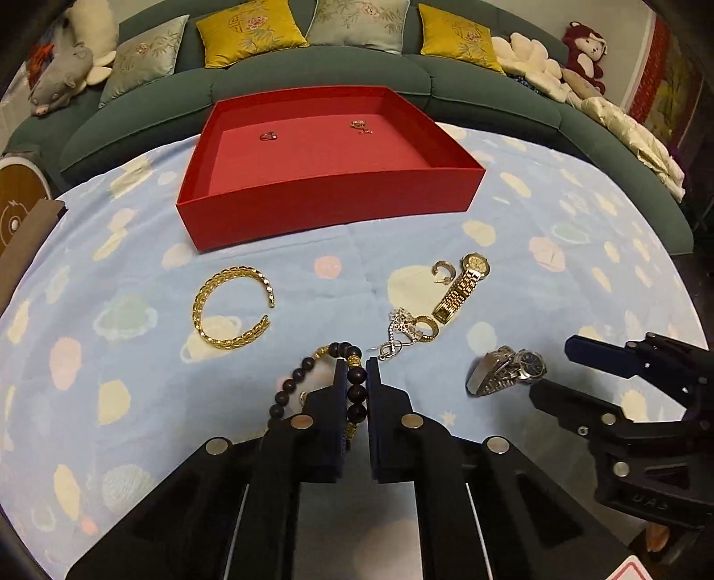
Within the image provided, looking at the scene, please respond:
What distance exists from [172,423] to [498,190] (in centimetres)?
36.0

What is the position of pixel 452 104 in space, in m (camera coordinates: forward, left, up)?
(0.732, -0.322, 0.669)

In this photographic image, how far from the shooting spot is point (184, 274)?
0.18 metres

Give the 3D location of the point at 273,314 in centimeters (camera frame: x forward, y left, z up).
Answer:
(16.8, 5.3, -0.9)

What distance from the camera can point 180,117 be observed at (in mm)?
572

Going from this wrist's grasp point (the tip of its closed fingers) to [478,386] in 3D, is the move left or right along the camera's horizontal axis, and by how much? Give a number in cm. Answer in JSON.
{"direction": "right", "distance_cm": 7.0}

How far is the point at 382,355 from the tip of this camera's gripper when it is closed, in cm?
3.3

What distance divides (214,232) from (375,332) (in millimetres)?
134

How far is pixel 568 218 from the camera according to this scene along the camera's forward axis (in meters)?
0.27

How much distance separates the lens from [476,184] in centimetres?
20.7

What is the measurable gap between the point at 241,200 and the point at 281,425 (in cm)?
14.5

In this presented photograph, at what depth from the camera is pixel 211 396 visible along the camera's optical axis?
0.14 meters

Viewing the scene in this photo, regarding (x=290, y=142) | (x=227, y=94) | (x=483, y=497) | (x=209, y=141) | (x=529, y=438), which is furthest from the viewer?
(x=227, y=94)

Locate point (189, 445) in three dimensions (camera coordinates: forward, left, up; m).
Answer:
(0.118, 0.095, -0.082)

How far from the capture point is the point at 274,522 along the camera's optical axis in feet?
0.14

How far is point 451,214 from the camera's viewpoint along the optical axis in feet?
0.76

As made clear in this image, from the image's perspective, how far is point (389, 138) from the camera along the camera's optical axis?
0.994 feet

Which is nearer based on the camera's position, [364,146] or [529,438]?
[529,438]

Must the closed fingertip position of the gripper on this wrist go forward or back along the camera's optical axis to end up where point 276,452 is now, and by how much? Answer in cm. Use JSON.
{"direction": "back", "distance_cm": 6.7}

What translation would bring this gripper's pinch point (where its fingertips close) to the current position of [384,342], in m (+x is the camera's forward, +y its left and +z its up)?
(0.034, -0.016, 0.009)

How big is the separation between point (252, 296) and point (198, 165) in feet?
0.45

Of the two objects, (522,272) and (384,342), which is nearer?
(384,342)

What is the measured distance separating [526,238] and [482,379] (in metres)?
0.16

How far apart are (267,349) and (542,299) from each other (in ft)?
0.69

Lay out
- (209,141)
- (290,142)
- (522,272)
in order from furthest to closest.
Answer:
(290,142), (209,141), (522,272)

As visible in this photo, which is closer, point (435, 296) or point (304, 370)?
point (304, 370)

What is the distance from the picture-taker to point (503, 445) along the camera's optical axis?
65mm
